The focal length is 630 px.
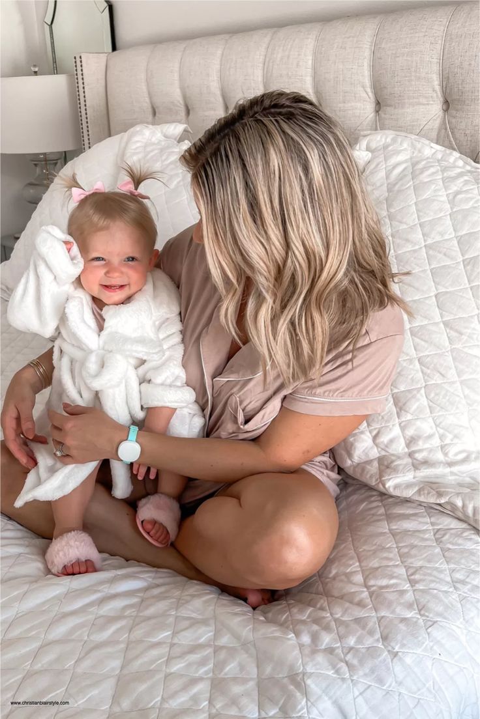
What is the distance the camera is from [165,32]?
2393 millimetres

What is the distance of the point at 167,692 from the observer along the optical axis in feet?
2.80

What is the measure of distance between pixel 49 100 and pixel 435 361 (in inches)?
81.7

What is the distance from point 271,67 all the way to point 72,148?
1.16 m

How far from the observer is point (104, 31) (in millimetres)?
2613

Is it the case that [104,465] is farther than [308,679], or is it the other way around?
[104,465]

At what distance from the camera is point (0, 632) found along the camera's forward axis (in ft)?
3.26

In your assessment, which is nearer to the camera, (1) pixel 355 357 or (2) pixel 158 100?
(1) pixel 355 357

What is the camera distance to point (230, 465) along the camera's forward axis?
121 centimetres

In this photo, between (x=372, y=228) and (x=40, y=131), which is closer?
(x=372, y=228)

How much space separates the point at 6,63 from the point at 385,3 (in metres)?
1.92

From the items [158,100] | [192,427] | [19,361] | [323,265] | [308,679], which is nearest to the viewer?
[308,679]

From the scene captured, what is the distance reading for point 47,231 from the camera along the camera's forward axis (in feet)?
4.07

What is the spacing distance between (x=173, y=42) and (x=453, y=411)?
5.62 feet

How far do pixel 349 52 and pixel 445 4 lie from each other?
0.26m

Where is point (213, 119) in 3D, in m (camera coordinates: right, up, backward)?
(-0.09, 0.80, -2.09)

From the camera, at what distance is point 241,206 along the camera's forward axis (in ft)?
3.35

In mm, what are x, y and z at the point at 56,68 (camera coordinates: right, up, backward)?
(-829, 1315, -2832)

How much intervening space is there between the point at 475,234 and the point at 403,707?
0.88 metres

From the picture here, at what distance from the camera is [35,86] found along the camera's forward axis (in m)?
2.55

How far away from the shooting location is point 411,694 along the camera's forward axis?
0.85m

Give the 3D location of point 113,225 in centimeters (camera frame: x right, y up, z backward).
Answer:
(-25, 27, -126)

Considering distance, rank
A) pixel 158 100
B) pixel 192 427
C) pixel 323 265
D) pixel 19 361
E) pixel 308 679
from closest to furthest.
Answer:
pixel 308 679 → pixel 323 265 → pixel 192 427 → pixel 19 361 → pixel 158 100
